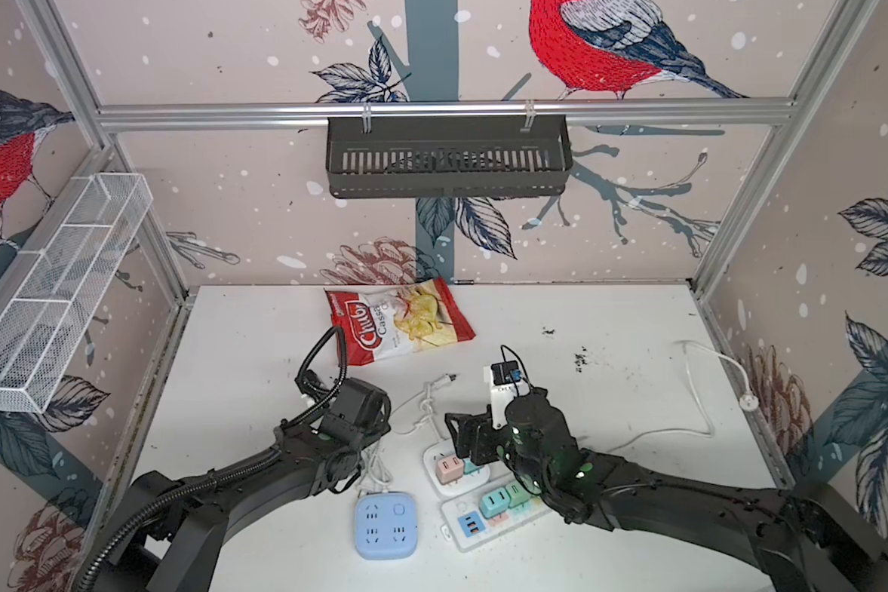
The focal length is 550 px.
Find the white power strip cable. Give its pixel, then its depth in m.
(748, 402), 1.017 m
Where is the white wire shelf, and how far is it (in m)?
(101, 219), 0.920 m
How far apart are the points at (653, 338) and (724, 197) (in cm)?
31.3
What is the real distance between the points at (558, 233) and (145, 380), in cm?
92.5
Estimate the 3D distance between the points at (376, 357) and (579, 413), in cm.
39.9
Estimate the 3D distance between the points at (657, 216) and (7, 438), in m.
1.209
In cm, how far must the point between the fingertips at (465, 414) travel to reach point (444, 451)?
11.1
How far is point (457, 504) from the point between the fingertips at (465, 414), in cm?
14.9
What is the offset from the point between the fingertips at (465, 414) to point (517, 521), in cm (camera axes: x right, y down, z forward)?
8.2, 16.9, 0.0
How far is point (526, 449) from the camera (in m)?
0.672
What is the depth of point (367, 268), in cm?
124.5
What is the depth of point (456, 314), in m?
1.160
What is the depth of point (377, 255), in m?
1.222
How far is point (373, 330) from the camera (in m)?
1.096
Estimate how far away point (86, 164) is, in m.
0.937
